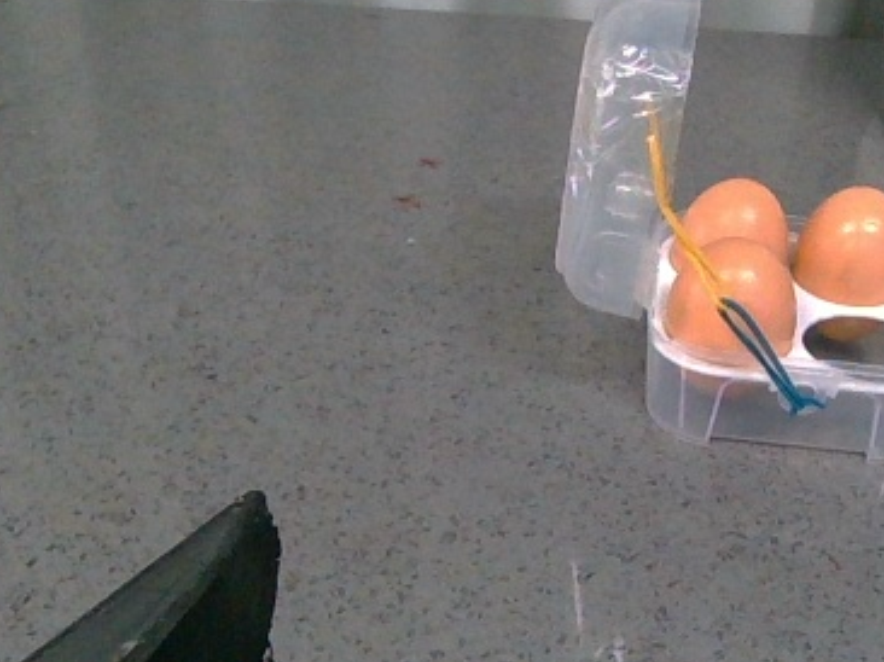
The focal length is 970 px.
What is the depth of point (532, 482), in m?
0.306
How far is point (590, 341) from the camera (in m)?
0.375
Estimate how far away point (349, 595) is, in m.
0.264
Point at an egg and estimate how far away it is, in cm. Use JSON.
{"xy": [737, 208], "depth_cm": 34.5}
